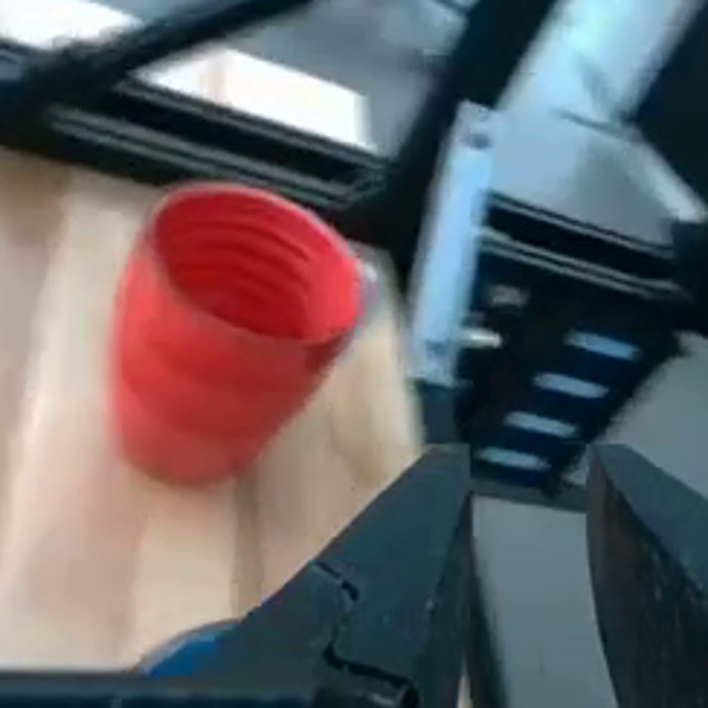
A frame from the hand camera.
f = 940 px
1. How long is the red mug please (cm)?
12.1
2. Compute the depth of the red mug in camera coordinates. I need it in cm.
32.2
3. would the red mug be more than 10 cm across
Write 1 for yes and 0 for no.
0
